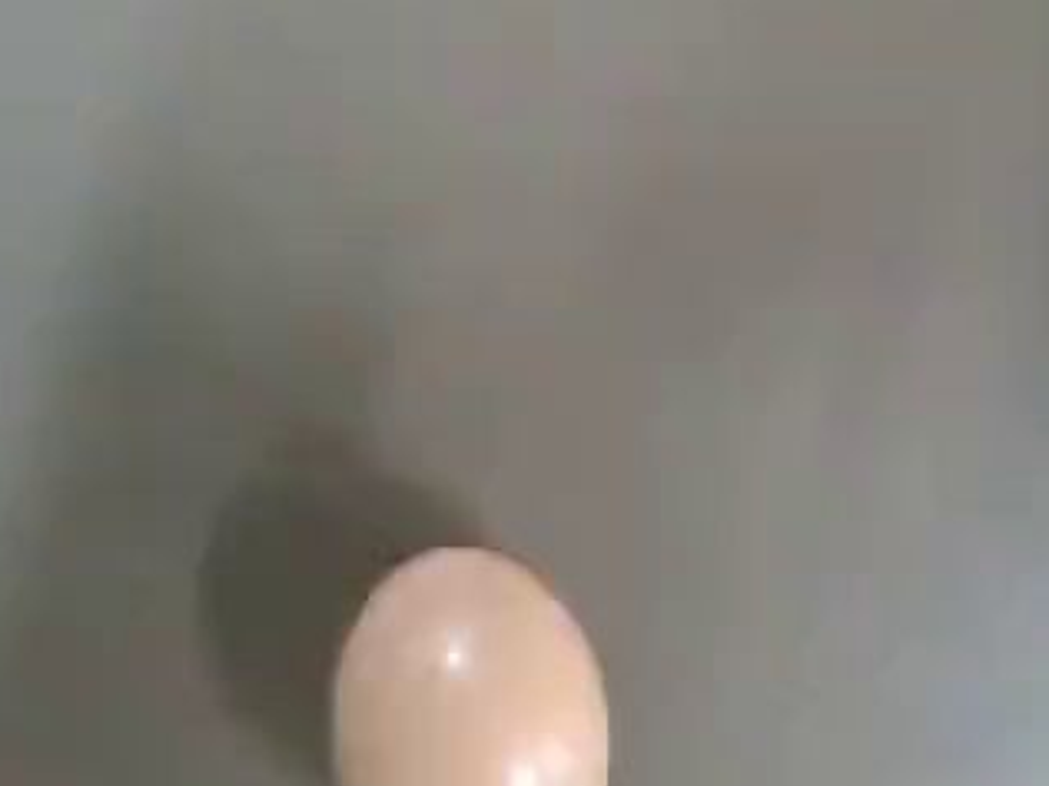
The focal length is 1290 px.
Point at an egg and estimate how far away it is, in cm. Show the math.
Pixel: (473, 711)
Opposite edges: (333, 734), (609, 734)
Apparent size = 609 - 333 = 276 px
Physical size ~ 3.8 cm
Depth = focal length * physical size / apparent size = 1290 * 3.8 / 276 = 17.8 cm
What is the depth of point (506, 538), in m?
0.210
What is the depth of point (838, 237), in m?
0.218
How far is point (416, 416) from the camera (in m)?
0.207
